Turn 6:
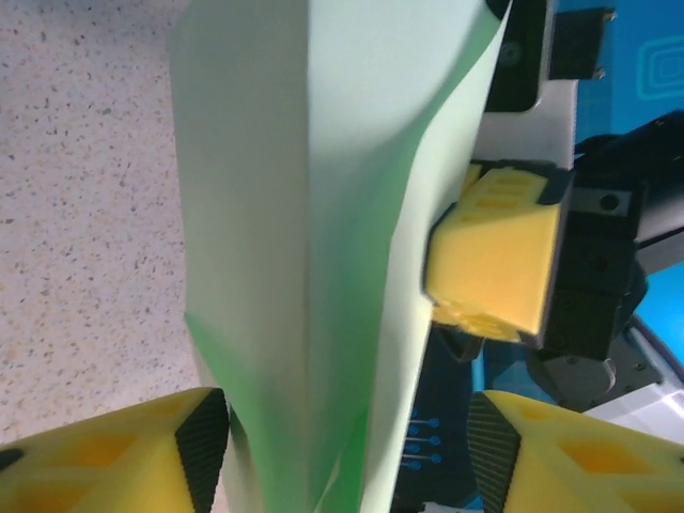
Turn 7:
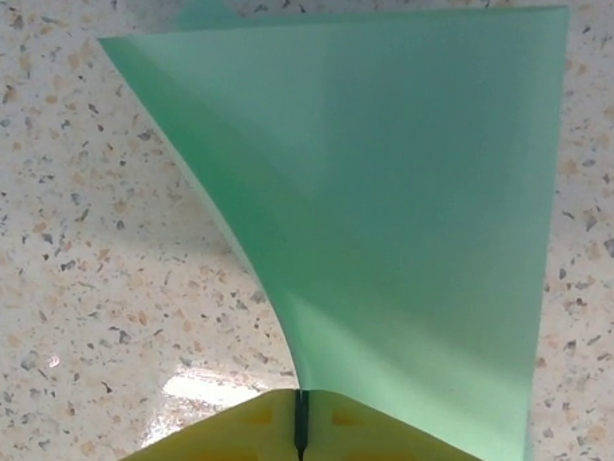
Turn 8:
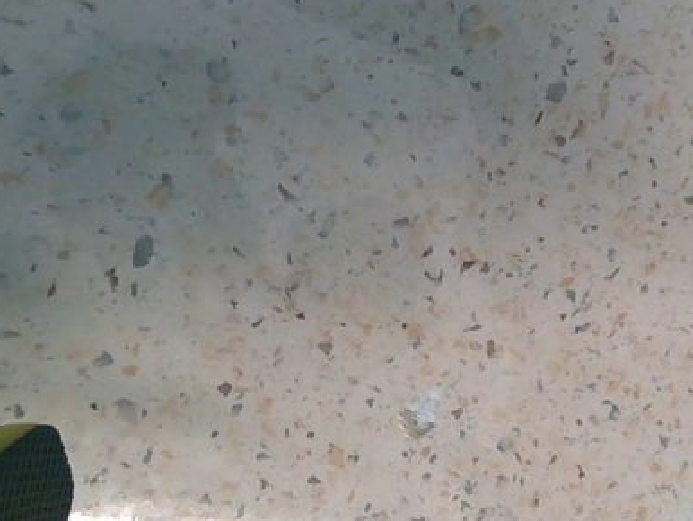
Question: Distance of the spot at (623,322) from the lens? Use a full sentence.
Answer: From the look of it, the spot at (623,322) is 0.15 m from the camera.

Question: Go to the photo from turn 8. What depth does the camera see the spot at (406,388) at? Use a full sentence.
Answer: The z-distance from the camera to the spot at (406,388) is 0.14 m.

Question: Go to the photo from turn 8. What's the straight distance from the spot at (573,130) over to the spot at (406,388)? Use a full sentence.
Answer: As the crow flies, the spot at (573,130) to the spot at (406,388) is 0.06 m.

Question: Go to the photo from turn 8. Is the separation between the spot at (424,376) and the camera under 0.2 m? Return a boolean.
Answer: true

